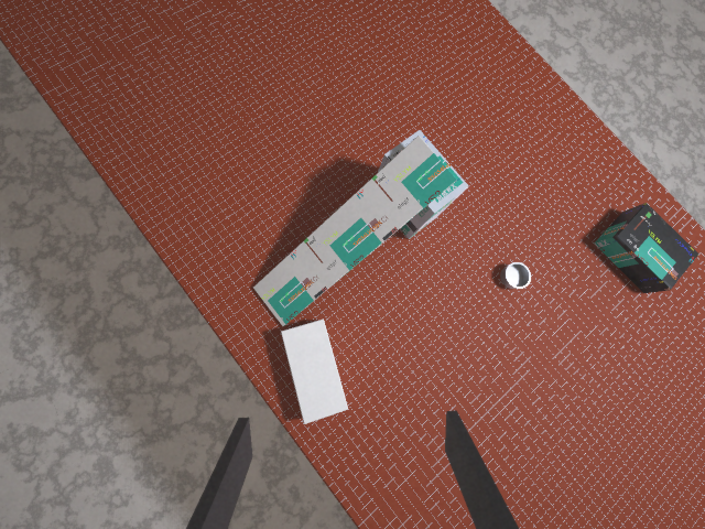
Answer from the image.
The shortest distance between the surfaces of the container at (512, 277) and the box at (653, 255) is 10.7 centimetres.
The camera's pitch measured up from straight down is 13 degrees.
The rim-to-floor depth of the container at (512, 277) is 1.0 centimetres.
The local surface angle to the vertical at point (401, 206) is 63 degrees.
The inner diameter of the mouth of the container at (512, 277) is 2.7 centimetres.
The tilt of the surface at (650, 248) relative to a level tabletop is 0 degrees.
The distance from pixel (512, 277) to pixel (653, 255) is 16.2 centimetres.
